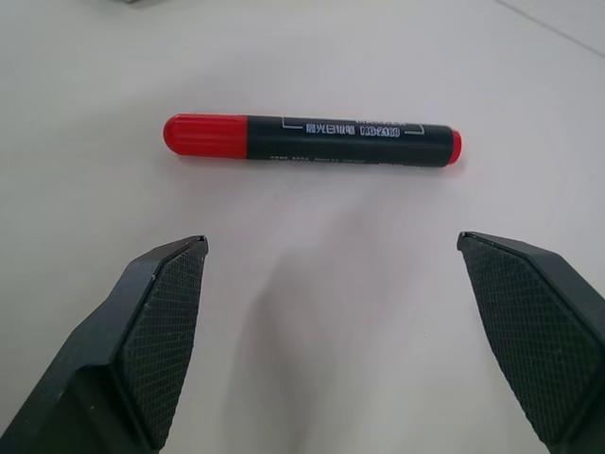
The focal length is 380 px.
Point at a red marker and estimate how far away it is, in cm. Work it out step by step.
Location: (310, 140)
Opposite edges: (163, 134), (462, 146)
Size in the image = sqrt((462 - 163)**2 + (146 - 134)**2) = 299 px
Actual size ~ 11.9 cm
Depth = focal length * actual size / size in the image = 380 * 11.9 / 299 = 15.1 cm
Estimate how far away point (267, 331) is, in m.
0.113
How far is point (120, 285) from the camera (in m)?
0.070
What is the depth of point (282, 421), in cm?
10.1
